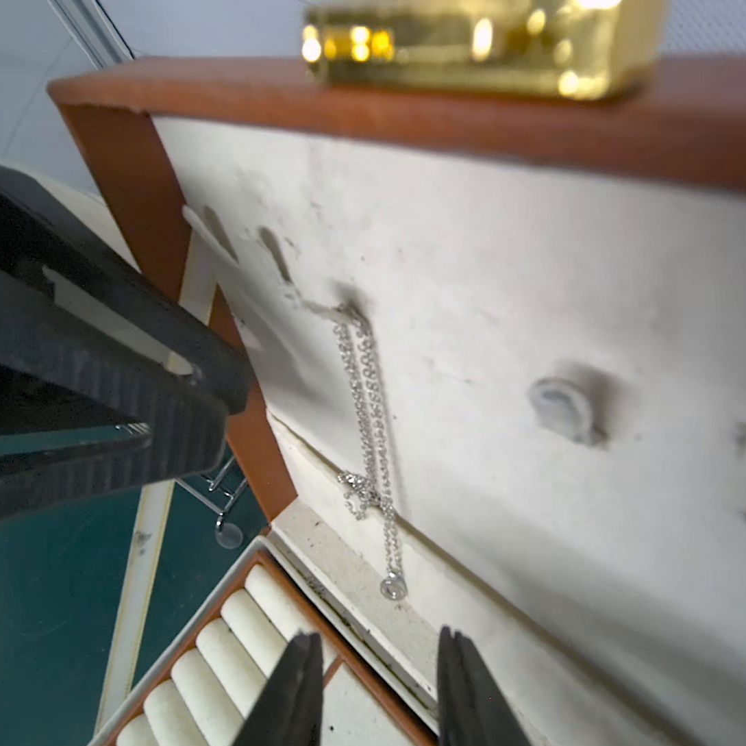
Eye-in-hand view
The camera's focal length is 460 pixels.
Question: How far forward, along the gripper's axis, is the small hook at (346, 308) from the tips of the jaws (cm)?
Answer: About 3.6 cm, forward only.

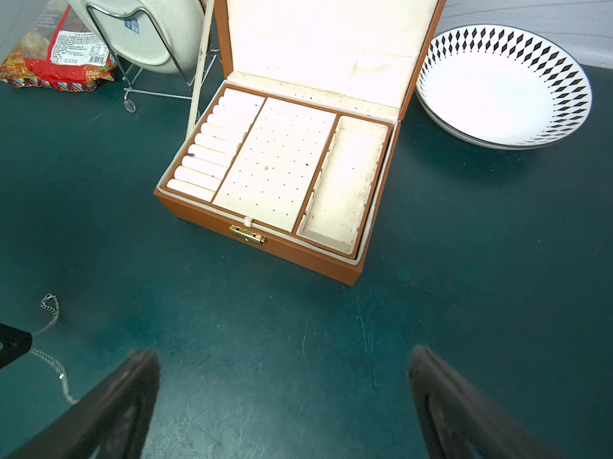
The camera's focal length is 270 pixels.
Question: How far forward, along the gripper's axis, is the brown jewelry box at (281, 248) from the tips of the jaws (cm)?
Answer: About 17.6 cm, forward only.

